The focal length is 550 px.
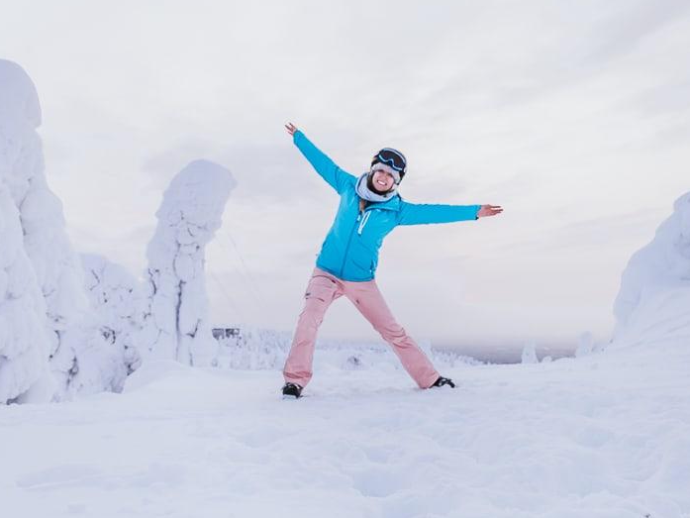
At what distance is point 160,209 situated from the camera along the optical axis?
21.2 metres

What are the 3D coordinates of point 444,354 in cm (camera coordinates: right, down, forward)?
(816, 774, 4404)

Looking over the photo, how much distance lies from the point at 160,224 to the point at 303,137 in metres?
15.8

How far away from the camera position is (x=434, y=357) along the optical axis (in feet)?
115

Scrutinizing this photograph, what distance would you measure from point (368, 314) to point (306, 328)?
755mm

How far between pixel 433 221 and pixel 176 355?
17318 mm

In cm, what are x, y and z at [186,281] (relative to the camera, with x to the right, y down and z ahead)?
(-599, 87, 2145)

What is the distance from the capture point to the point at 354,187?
20.7ft

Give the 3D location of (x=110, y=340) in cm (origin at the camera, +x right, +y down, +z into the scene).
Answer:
(-948, 331, 2309)

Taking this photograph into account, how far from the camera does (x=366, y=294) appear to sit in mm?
6195

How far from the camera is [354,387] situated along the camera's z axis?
258 inches

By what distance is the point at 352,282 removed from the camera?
620 cm

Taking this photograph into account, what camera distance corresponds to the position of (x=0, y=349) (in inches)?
347

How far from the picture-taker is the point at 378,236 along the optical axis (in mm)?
6205

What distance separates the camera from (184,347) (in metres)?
21.4
